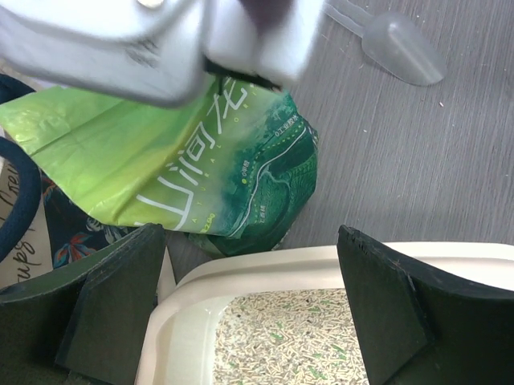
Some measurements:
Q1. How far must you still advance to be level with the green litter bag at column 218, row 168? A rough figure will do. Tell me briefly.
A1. Around 10 cm forward.

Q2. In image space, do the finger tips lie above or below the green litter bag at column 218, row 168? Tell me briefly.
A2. The finger tips appear below the green litter bag at column 218, row 168 in the camera image.

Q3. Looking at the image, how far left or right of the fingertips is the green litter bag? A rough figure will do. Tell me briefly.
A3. Estimate: 3 cm left.

